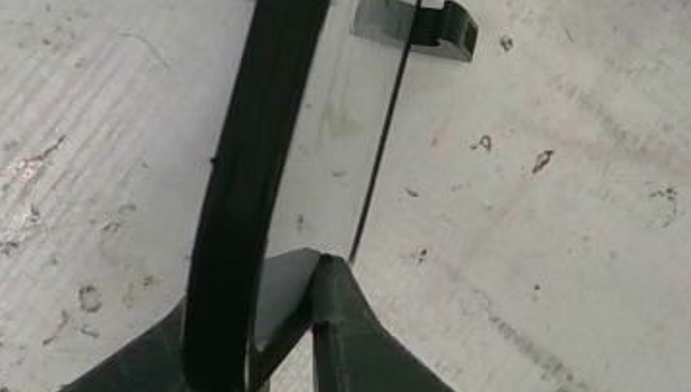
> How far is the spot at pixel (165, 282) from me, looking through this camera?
Approx. 27.1 cm.
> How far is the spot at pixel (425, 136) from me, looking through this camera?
Approx. 29.0 cm.
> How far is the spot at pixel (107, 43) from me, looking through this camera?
Approx. 26.3 cm.
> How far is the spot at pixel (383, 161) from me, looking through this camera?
Approx. 28.7 cm.
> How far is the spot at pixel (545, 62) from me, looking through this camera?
Approx. 30.0 cm.
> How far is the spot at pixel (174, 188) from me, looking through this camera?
Approx. 27.0 cm.
